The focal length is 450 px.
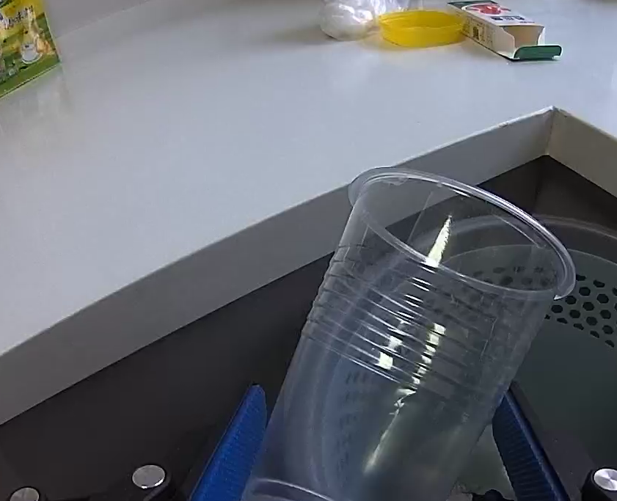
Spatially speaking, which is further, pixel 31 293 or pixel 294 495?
pixel 31 293

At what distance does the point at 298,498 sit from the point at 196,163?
193 mm

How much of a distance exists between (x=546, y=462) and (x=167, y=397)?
0.200 metres

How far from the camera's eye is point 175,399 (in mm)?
229

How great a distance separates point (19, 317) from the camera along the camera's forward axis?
173 millimetres

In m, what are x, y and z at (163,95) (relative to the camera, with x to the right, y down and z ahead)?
(-0.120, -0.124, 0.336)

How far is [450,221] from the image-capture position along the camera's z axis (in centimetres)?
9.8

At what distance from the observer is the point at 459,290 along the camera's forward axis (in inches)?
3.44

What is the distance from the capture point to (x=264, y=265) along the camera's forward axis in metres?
0.208

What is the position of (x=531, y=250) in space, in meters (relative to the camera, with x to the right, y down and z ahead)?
(0.050, 0.000, 0.093)

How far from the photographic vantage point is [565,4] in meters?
0.501

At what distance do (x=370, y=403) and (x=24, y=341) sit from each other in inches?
6.09

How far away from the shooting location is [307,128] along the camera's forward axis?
0.251m

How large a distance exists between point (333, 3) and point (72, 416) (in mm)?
377

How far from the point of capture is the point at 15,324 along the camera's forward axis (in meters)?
0.170

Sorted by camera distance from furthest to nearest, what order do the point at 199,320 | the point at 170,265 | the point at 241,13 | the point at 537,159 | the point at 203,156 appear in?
the point at 241,13 > the point at 537,159 > the point at 203,156 > the point at 199,320 > the point at 170,265

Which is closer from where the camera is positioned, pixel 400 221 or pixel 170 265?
pixel 400 221

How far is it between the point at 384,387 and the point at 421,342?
0.48 inches

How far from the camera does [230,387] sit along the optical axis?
0.250 metres

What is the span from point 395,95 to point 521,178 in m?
0.100

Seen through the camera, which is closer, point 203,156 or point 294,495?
point 294,495

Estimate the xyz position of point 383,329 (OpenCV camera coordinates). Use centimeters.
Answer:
(1.5, 1.6, 9.1)

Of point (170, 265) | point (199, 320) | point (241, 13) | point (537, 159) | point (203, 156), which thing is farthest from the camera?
point (241, 13)
